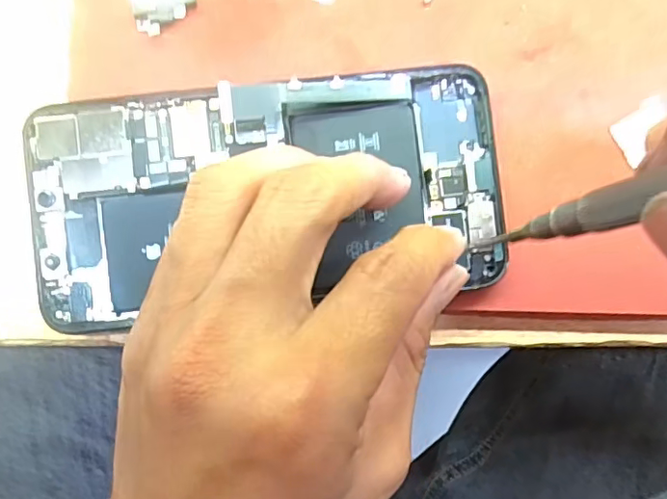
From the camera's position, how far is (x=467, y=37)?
0.654 feet

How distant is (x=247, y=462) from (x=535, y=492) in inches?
11.12

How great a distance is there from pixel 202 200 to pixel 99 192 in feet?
0.211

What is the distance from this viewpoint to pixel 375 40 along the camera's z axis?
7.76 inches

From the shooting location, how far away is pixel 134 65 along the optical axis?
185 millimetres

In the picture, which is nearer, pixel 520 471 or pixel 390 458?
pixel 390 458

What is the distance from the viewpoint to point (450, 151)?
195 mm

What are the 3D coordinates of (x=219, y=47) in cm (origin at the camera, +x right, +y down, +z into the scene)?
(-4.0, -6.9, 19.0)

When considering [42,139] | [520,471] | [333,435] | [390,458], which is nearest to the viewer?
[333,435]

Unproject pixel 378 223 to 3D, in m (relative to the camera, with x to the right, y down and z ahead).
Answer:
(0.015, -0.009, 0.186)

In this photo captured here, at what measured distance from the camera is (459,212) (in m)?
0.190

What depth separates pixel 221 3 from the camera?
0.631 feet

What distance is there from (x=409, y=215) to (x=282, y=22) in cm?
8.0

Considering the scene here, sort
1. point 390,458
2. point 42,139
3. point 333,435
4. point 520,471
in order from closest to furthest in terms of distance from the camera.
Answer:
point 333,435 → point 390,458 → point 42,139 → point 520,471

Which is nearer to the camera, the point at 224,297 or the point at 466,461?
the point at 224,297

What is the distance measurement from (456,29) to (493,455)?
0.276 metres

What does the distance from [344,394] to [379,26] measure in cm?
13.9

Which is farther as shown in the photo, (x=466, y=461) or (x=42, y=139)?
(x=466, y=461)

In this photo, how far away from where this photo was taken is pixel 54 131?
0.581ft

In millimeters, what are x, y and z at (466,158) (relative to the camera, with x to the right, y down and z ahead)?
(45, -31, 194)

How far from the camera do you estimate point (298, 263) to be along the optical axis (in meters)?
0.128

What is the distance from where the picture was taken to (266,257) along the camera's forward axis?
12.2cm

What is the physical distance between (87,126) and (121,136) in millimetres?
12
